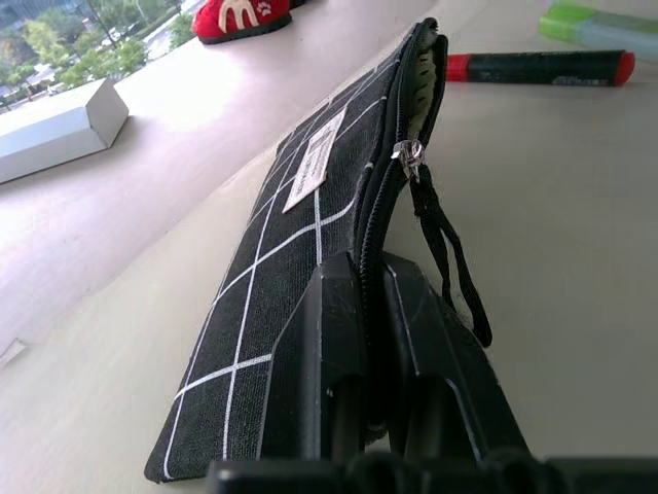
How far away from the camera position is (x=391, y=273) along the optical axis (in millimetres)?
78

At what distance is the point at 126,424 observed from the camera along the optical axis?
16.5cm

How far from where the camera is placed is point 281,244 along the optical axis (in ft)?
0.464

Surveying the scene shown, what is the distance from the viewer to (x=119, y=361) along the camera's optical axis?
0.623 ft

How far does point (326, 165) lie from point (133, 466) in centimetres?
13.4

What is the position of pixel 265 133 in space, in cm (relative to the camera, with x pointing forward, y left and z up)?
(30.7, 4.7, 8.8)

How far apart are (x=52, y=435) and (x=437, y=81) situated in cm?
21.1

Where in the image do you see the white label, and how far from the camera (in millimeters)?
(320,159), 153 millimeters

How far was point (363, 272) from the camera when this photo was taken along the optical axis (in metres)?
0.084

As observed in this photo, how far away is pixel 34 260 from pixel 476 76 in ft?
1.061

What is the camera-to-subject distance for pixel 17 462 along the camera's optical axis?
167 millimetres

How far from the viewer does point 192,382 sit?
0.136 metres

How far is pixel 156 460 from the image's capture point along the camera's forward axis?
13.6 cm

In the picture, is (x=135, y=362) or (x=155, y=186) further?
(x=155, y=186)

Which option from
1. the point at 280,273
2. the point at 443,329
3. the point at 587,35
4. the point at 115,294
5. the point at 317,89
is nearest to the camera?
the point at 443,329

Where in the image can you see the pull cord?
[442,258]

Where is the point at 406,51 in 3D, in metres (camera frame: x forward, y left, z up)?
(0.140, -0.027, 0.069)

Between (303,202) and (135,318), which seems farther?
(135,318)

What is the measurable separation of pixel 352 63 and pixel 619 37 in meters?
0.194

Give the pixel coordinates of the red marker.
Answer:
(540, 69)

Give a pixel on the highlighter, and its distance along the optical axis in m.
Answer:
(601,23), 0.257 m
